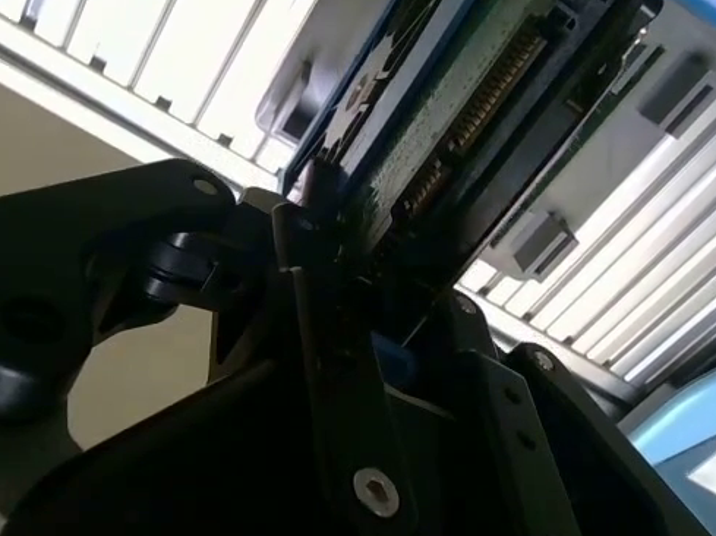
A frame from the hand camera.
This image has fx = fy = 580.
Give me the depth of pixel column 425, row 204. Measure in centimetres. Number only. 11.6
Need depth of pixel column 81, row 469 from the camera. Measure in centimetres. Number only. 6.2
Distance from the disk at pixel column 485, row 82 to pixel column 454, row 158? Measure in centimetres. Number only. 1.5
Based on this photo, what's the distance between pixel column 483, row 404 and pixel column 703, row 185? Measure in centimetres. Number only. 33.3
Camera-to-disk at pixel column 485, row 82 range? Measure in centimetres. Number only. 10.9
Identify whichever of pixel column 233, row 180 and pixel column 426, row 520 lies farther from the camera. pixel column 233, row 180
